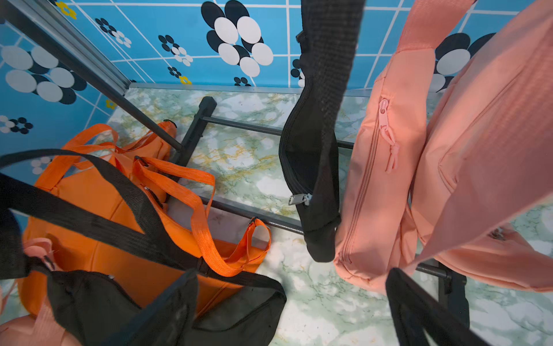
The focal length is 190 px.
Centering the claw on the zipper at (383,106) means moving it 11.7 cm right and 4.6 cm up.
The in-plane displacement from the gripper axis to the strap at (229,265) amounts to 9.4 cm left and 17.8 cm down.
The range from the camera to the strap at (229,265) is 30.8 cm.
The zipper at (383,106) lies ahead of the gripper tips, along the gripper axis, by 18.7 cm.
